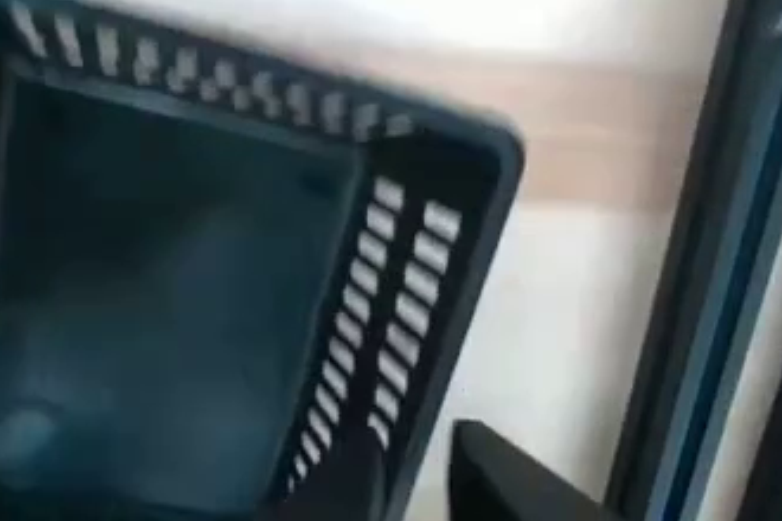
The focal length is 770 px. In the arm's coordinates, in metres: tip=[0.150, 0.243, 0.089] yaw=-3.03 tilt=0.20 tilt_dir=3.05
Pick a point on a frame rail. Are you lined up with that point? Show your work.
Frame rail: pixel (754, 204)
Spot straight below the gripper: (313, 271)
Offset right in the image ≈ 0.124 m
Offset up in the image ≈ 0.009 m
Image right, in the arm's axes = (cos(yaw), sin(yaw)) = (cos(-3.03), sin(-3.03)) = (-0.994, -0.111)
Image up, in the arm's axes = (-sin(yaw), cos(yaw)) = (0.111, -0.994)
Move = offset right · image right + offset up · image up = 0.124 · (-0.994, -0.111) + 0.009 · (0.111, -0.994) = (-0.122, -0.023) m
Goal = tip + move = (0.150, 0.243) + (-0.122, -0.023) = (0.028, 0.220) m
Length of the move = √((-0.122)² + (-0.023)²) = 0.124 m
Lined up (within 0.02 m)? 0.124 ≥ 0.02, so no
